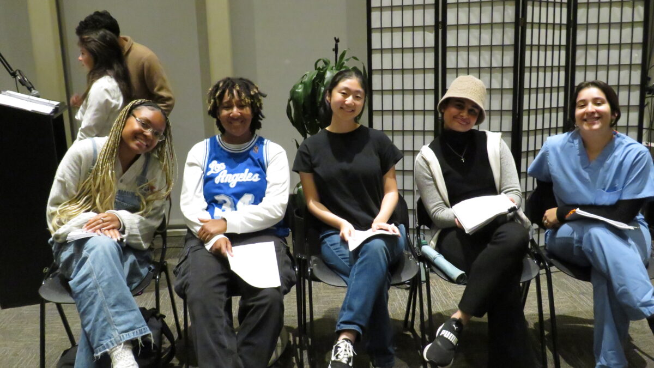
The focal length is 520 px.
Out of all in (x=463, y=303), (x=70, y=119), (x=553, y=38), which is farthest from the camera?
(x=70, y=119)

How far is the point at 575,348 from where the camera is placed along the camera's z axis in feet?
8.22

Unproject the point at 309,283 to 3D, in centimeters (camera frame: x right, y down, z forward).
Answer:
(-7, 43, 226)

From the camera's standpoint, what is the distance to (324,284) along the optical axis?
3420 mm

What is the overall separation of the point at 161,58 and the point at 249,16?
0.78 meters

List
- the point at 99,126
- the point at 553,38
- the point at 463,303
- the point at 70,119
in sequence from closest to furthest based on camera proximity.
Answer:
the point at 463,303, the point at 99,126, the point at 553,38, the point at 70,119

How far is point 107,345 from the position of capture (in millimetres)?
1930

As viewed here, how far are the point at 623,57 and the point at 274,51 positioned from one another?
8.21ft

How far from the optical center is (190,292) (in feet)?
6.77

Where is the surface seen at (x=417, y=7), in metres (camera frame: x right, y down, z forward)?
(0.60, -1.16, 3.42)

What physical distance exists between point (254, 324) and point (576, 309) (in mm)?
1901

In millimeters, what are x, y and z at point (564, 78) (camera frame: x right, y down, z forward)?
(1618, -717, 3555)

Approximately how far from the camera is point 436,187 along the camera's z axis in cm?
243

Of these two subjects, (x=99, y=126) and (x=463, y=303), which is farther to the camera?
(x=99, y=126)

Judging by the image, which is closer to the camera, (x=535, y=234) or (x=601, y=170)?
(x=601, y=170)

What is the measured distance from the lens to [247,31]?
414 cm

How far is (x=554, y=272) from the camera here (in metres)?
3.47

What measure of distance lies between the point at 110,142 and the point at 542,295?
2547mm

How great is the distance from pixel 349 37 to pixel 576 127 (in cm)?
216

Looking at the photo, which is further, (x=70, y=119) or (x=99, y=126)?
(x=70, y=119)

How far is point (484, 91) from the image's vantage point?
2432 mm

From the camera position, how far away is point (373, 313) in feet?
7.38

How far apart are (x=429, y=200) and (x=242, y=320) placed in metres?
1.00
